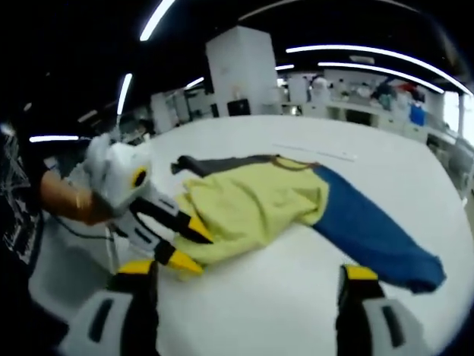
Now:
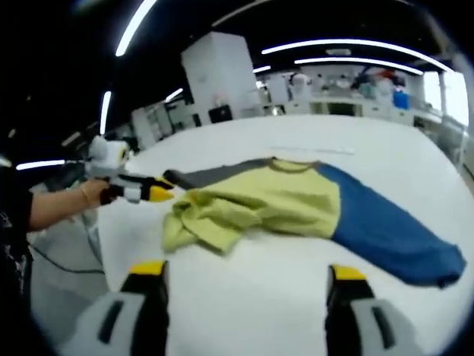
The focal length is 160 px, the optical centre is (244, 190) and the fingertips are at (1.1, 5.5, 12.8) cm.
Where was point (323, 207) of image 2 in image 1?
[311, 204]
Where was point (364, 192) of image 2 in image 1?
[353, 194]
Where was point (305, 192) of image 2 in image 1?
[299, 189]
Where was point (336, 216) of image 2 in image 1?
[321, 213]
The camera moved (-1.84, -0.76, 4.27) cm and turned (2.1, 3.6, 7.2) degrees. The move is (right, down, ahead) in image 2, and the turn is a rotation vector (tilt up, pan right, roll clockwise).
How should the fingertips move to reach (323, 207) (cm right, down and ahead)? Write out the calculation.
Same point in image 1: (311, 204)
Lens distortion: too large to triangulate
Estimated depth ≈ 21.4 cm
Right of the camera ≈ 11.5 cm
Down from the camera ≈ 2.4 cm
From the fingertips = (right, down, depth) − fingertips = (11.5, 2.4, 21.4) − (1.1, 5.5, 12.8) = (10.4, -3.1, 8.6) cm
If I closed now, would that point be between the fingertips? no
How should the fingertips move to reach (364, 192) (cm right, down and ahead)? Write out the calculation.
Same point in image 1: (353, 194)
Lens distortion: too large to triangulate
Estimated depth ≈ 22.8 cm
Right of the camera ≈ 21.6 cm
Down from the camera ≈ 0.2 cm
From the fingertips = (right, down, depth) − fingertips = (21.6, 0.2, 22.8) − (1.1, 5.5, 12.8) = (20.5, -5.3, 10.0) cm
If I closed now, would that point be between the fingertips? no
